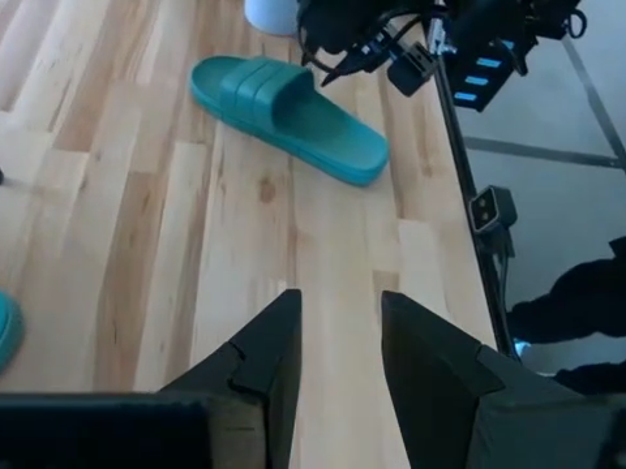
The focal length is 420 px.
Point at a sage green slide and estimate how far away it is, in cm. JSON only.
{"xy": [256, 91], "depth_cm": 48.4}
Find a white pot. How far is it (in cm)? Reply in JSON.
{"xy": [275, 20], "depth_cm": 60.6}
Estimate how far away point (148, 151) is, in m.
0.483
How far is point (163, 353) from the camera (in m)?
0.387
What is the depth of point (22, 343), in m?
0.366
